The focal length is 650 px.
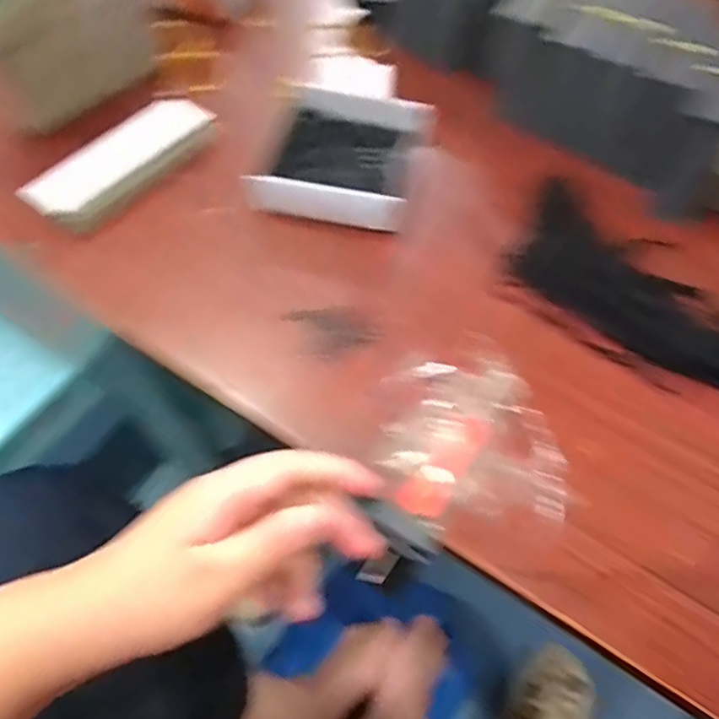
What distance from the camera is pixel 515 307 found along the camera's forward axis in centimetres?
41.7

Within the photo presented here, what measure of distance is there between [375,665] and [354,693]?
1.49 inches

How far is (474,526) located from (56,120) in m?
0.44

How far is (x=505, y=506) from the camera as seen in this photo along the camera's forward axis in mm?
349

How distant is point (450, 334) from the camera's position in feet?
1.32

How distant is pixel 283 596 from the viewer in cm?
30.5

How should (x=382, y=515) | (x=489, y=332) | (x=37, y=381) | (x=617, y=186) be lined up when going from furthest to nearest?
(x=37, y=381) → (x=617, y=186) → (x=489, y=332) → (x=382, y=515)

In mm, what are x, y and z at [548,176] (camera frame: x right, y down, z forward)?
(138, -134, 476)

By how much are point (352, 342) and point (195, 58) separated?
0.30 metres

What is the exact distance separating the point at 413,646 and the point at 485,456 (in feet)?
1.62

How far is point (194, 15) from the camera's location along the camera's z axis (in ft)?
1.80

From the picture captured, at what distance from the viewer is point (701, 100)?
17.21 inches

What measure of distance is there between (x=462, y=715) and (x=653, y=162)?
0.79 meters

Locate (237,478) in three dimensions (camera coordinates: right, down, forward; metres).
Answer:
(-0.054, 0.053, 0.288)

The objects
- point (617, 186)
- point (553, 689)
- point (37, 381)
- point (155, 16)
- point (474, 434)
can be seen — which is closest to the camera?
point (474, 434)

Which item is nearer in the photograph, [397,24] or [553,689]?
[397,24]

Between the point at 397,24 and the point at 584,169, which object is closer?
the point at 584,169

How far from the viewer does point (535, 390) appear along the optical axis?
389 millimetres

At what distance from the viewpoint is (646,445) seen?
14.57 inches

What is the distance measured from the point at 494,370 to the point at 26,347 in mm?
523

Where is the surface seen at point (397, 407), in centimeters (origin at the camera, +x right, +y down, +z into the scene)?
(2.2, 2.8, 38.0)

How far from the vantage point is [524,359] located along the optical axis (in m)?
0.40

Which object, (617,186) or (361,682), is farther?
(361,682)
